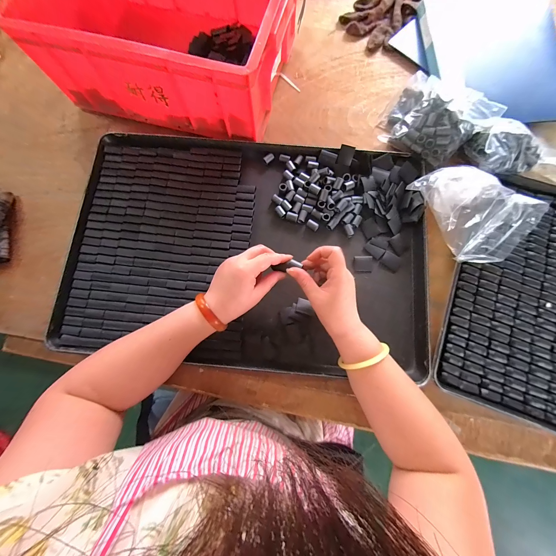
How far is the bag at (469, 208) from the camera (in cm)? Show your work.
Opposite edges: (442, 167), (504, 259)
Physical size: about 17.5 cm
Apparent size = sqrt((504 - 442)^2 + (259 - 167)^2) = 111 px
Focal length: about 250 px
Distance from the camera = focal length * physical size / apparent size = 250 * 17.5 / 111 = 39.4 cm
